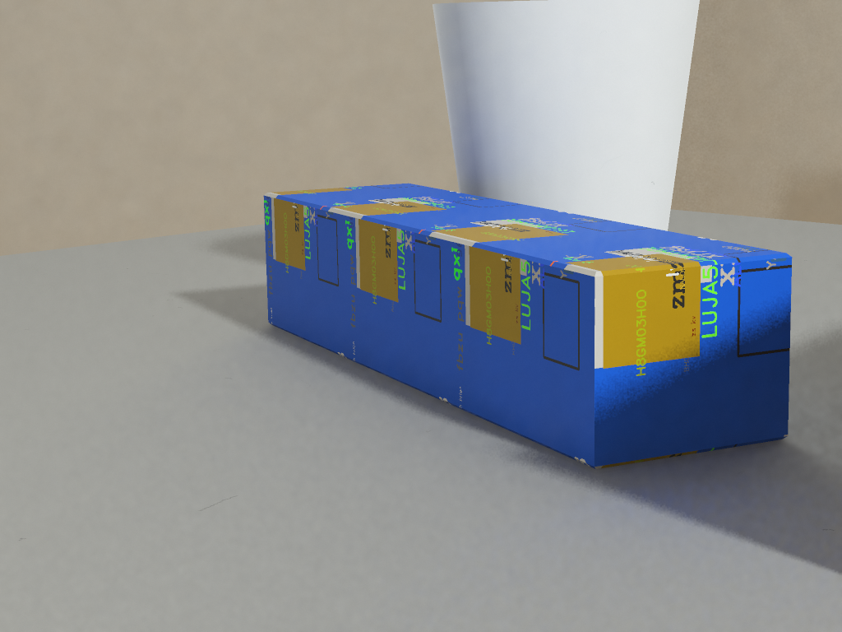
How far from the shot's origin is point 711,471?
30.1 cm

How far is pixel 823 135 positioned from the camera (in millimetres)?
3280

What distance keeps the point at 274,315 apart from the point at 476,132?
0.252 feet

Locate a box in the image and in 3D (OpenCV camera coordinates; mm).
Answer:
(541,317), at (24, 0, 315)

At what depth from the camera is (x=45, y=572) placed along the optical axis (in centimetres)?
25.1

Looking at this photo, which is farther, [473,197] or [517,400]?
[473,197]

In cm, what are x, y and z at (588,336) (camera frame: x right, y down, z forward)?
(3.1, 0.4, 29.9)

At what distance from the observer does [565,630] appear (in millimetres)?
223

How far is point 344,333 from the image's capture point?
0.406 meters

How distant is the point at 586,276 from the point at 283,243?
6.23 inches

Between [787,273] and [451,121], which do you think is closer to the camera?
[787,273]

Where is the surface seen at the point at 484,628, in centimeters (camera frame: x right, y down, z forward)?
(0.9, 4.4, 22.5)

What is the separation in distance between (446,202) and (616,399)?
4.96 inches

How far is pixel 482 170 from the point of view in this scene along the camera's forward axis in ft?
1.465

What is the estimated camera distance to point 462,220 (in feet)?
1.235

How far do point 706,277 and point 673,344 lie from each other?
0.047 ft

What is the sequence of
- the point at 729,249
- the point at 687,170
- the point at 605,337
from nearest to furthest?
the point at 605,337, the point at 729,249, the point at 687,170

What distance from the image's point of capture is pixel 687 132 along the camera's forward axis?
321.0 centimetres
